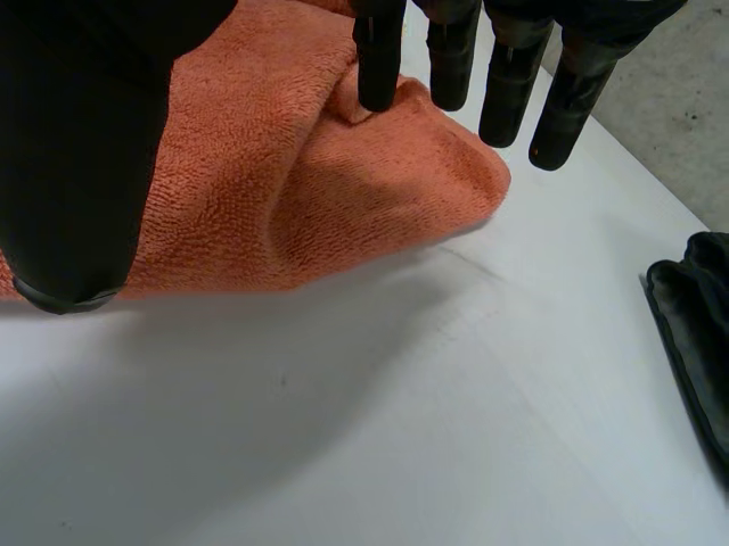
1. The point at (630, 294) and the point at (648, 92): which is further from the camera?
The point at (648, 92).
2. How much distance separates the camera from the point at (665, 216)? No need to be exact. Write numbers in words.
Five hundred seven millimetres.
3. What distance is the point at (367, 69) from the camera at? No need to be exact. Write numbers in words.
One hundred fifty-one millimetres.
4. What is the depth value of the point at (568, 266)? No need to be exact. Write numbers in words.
Three hundred two millimetres.
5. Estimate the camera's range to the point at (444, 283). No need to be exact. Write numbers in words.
Two hundred twenty-six millimetres.
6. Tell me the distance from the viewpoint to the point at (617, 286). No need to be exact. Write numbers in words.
Three hundred twenty-four millimetres.
